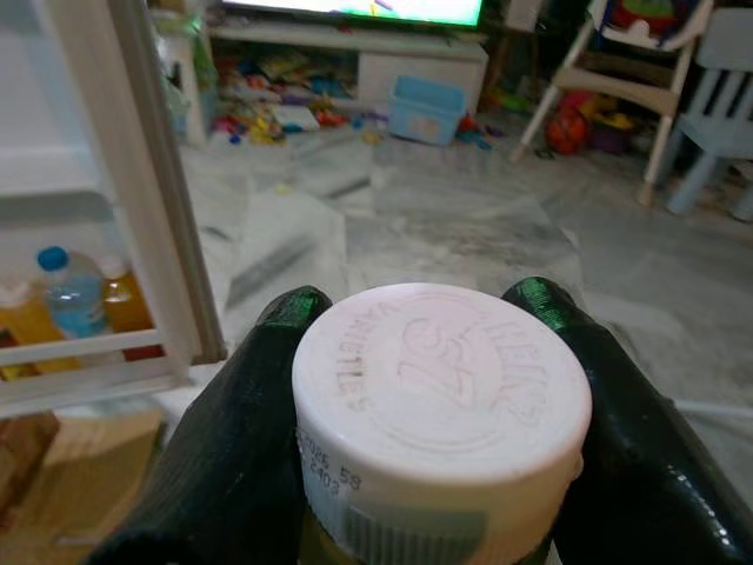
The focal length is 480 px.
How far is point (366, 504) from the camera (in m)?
0.06
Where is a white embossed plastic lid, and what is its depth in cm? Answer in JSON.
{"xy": [432, 381], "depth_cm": 5.9}
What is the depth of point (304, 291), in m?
0.09
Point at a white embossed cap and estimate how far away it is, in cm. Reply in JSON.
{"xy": [442, 405], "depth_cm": 5.7}
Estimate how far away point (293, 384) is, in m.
0.06
